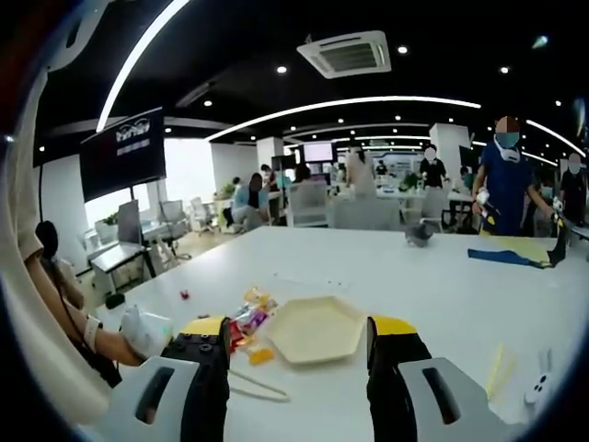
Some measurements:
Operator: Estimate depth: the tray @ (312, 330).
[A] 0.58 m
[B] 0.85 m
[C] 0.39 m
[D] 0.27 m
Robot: C
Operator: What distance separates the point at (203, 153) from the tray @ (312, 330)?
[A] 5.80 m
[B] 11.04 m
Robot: A
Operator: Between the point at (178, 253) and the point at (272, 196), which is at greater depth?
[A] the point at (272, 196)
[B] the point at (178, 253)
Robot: A
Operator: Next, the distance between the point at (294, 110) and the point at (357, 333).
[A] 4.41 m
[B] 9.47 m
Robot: A
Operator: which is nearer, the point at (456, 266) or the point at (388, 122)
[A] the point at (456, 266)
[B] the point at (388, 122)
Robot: A
